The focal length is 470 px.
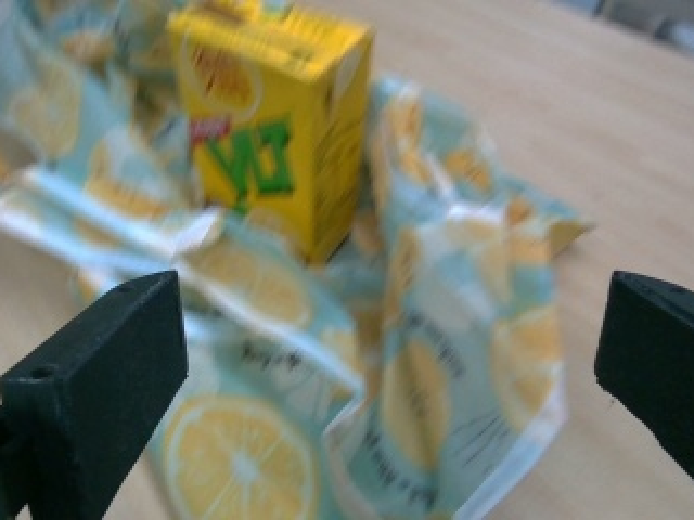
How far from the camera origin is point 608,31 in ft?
1.447

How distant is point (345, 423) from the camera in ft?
0.562

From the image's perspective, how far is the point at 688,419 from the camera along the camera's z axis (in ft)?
0.238

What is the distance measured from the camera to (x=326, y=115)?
6.50 inches

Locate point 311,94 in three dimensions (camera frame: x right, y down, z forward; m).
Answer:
(-0.012, -0.054, 0.153)

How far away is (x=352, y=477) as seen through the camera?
164mm

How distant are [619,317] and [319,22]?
5.43 inches

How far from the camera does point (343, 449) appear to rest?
0.169m

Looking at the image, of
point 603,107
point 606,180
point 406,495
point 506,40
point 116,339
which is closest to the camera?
point 116,339

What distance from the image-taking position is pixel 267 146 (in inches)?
7.05

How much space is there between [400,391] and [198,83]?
134 mm

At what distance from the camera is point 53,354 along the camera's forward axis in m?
0.064

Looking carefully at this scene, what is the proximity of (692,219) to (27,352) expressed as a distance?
0.352m

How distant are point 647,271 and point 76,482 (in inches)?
10.47

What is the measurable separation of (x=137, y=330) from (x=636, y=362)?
0.086 metres

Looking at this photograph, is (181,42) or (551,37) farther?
(551,37)

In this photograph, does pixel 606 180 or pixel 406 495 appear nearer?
pixel 406 495

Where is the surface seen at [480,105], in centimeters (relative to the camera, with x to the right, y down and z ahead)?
(9.7, -11.2, 34.0)

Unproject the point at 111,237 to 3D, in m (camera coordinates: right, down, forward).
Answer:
(-0.091, -0.009, 0.183)

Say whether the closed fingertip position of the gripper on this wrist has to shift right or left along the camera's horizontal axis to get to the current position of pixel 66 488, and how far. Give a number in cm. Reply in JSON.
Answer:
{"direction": "left", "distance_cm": 4.6}

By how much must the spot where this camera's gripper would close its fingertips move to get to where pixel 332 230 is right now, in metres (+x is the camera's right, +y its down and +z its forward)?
(-0.016, -0.020, 0.108)

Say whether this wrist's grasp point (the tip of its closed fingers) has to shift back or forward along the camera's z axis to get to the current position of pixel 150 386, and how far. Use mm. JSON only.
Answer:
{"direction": "back", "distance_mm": 33}

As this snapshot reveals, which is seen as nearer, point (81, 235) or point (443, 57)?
point (81, 235)

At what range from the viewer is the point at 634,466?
0.179m

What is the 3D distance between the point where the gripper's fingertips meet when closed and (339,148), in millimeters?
90

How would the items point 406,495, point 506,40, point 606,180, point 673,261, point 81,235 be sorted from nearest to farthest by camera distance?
point 406,495
point 81,235
point 673,261
point 606,180
point 506,40

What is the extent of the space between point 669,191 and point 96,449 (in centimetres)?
33.0
